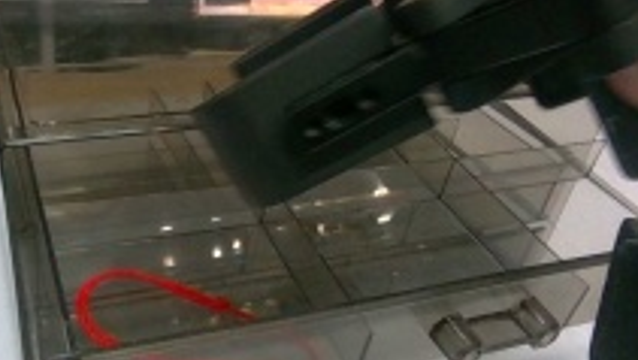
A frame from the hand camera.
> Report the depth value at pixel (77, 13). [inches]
10.8in
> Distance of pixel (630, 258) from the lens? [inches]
3.4in
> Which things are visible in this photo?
A transparent divided container, a red cord-like loop and a black gripper are visible.
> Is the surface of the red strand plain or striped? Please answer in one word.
Plain
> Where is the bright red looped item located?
In the clear compartmented container
